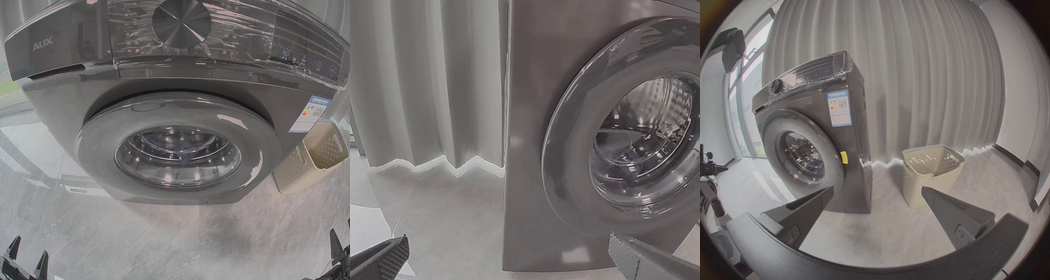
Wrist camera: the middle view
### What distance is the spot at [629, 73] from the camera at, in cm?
That's 31.9 cm.

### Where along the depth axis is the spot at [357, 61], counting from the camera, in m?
Somewhere near 0.694 m.

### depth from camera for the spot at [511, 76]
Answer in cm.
The camera is 30.8 cm from the spot at [511, 76].

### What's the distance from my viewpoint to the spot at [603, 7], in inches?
Roughly 10.3 in from the viewpoint.

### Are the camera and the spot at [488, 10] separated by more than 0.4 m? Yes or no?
yes

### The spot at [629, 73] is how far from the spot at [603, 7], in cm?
I'd say 11.2 cm.

